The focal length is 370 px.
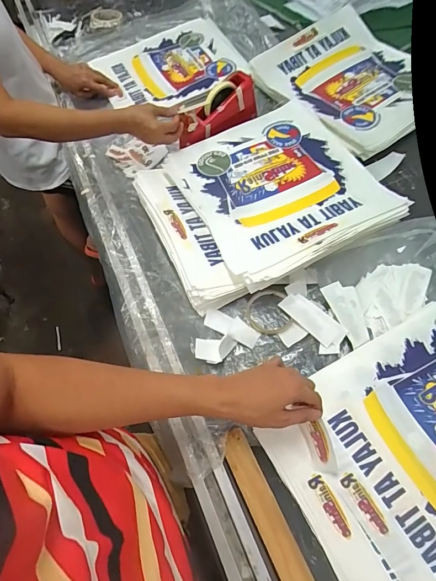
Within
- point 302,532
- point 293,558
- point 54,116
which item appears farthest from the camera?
point 54,116

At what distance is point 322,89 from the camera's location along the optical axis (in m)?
0.879

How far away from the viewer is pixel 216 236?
0.691 metres

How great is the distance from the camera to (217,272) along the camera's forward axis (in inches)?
25.61

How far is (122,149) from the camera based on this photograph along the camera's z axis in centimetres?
88.4

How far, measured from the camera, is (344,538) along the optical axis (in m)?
0.482

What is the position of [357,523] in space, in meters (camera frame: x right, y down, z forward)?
(0.186, 0.312, 0.488)

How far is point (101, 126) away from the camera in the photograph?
747mm

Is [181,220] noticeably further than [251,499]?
Yes

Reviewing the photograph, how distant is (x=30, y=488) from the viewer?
0.292 metres

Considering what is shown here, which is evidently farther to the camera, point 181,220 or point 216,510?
point 181,220

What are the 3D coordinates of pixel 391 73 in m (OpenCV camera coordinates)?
(0.418, -0.525, 0.882)

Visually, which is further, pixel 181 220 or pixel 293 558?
pixel 181 220

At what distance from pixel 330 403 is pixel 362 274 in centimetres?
24.2

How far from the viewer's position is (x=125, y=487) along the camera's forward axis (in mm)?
393

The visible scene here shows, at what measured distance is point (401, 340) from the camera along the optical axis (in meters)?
0.591

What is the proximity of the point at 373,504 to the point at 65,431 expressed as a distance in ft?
1.360

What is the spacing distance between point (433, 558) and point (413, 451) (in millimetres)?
126

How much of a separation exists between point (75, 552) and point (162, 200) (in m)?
0.588

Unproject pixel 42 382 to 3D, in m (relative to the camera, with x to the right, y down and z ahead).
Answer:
(-0.181, 0.095, 0.378)

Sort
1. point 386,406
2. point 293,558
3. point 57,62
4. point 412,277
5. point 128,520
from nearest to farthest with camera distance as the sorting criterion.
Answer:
point 128,520 < point 293,558 < point 386,406 < point 412,277 < point 57,62

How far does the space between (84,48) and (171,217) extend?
0.787 m

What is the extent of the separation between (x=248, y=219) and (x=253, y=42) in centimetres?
58.7
